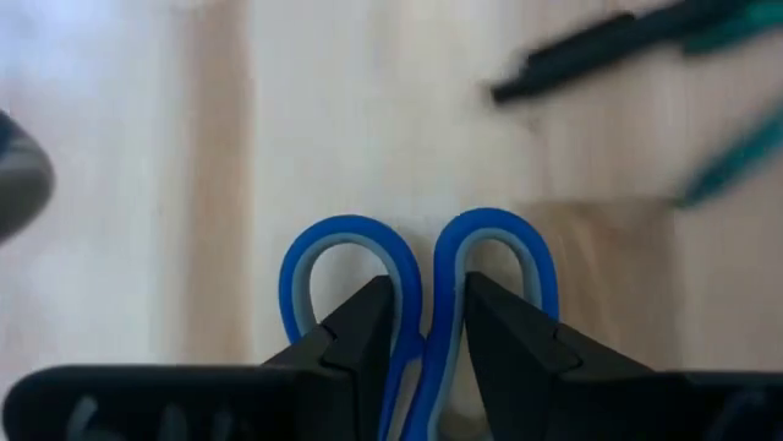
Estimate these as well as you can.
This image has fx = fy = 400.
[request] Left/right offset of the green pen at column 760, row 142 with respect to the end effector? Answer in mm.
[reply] 82 mm to the right.
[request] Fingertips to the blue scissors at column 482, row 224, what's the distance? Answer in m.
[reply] About 0.024 m from the blue scissors at column 482, row 224.
